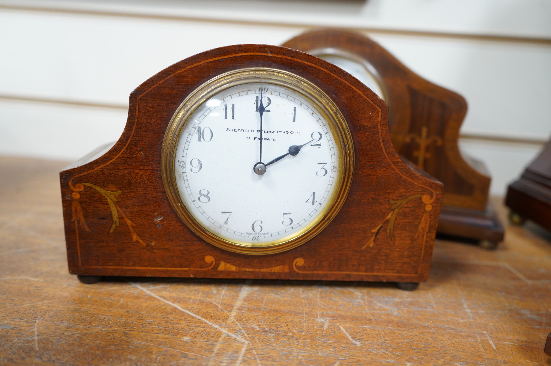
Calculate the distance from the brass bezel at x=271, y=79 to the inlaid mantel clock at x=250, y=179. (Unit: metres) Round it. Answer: approx. 0.06 m
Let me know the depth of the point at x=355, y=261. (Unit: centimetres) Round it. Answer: approx. 34 cm
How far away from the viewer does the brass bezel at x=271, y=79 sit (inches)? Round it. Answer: approx. 12 in
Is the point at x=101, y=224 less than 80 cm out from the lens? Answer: yep
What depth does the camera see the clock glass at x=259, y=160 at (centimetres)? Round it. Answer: approx. 32 cm
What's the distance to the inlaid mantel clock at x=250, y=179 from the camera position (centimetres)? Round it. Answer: approx. 32 cm
